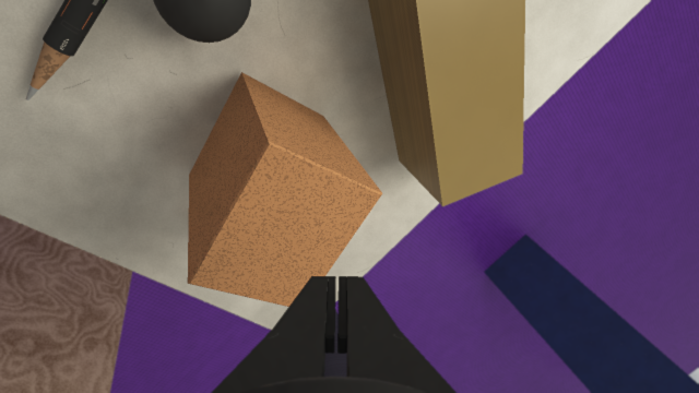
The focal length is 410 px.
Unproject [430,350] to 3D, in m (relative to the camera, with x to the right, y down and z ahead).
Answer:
(0.402, 0.763, 2.011)

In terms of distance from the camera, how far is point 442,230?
161.1 centimetres

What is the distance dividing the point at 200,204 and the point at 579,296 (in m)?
1.64

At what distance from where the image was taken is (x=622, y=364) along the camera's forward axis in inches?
51.71

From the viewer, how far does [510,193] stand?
1.62 metres

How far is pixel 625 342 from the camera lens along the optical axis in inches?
52.67

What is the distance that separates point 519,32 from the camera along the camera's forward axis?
0.647 ft

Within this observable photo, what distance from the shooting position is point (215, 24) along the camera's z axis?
0.576ft

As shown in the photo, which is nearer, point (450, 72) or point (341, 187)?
point (341, 187)

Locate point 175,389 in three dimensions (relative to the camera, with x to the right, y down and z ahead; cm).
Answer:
(-67.9, 75.2, 158.8)

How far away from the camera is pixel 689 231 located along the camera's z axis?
2.22 m

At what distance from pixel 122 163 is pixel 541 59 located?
0.28 meters

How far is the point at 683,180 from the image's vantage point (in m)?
1.95

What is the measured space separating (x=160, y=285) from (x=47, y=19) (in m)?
1.29

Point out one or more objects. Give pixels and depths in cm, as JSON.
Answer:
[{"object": "block", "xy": [454, 90], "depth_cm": 20.2}, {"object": "box", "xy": [272, 197], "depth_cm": 15.8}]

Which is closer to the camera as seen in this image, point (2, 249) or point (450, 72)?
point (450, 72)

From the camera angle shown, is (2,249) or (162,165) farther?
(2,249)

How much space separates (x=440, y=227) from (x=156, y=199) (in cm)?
143.6
